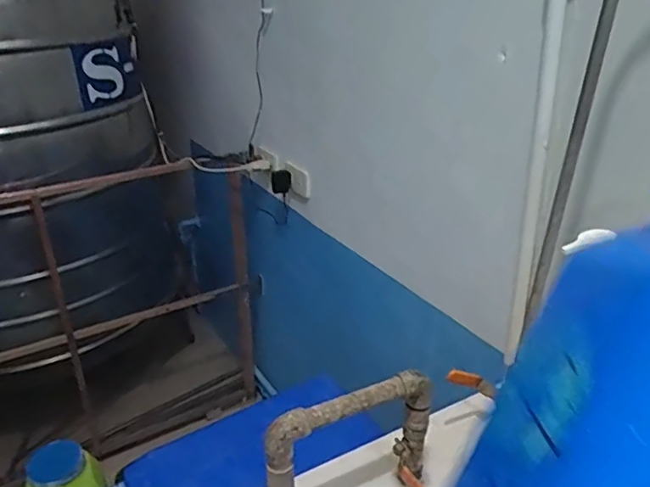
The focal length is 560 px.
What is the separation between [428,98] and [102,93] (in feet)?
2.861

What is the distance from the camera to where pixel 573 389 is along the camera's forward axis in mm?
247

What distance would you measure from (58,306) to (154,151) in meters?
0.658

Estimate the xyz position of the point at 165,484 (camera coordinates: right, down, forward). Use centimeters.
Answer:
(-23.1, 35.1, 81.4)

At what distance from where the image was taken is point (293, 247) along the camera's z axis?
5.303 ft

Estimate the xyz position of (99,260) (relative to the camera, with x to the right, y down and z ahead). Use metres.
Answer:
(-0.622, 0.046, 1.546)

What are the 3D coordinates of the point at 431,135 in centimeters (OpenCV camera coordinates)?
(20.2, -20.5, 106.0)

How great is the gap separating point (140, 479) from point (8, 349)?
2.554ft

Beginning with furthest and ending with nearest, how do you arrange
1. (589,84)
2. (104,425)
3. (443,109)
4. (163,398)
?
1. (163,398)
2. (104,425)
3. (443,109)
4. (589,84)

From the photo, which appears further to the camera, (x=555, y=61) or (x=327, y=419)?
(x=555, y=61)

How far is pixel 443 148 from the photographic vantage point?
1.068m

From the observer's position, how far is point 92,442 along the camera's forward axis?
5.486ft

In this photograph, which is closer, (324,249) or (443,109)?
(443,109)

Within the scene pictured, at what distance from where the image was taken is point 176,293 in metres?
1.741

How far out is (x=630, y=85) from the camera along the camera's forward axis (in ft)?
1.993

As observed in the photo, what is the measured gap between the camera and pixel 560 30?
0.666m

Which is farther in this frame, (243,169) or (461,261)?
(243,169)

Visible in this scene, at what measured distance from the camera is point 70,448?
1.261 meters

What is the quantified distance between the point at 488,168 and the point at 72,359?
4.063 feet

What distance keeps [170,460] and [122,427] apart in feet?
3.279

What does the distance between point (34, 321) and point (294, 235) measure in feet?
2.343

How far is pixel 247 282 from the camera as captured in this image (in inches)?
73.09

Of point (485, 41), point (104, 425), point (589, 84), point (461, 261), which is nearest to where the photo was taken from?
point (589, 84)
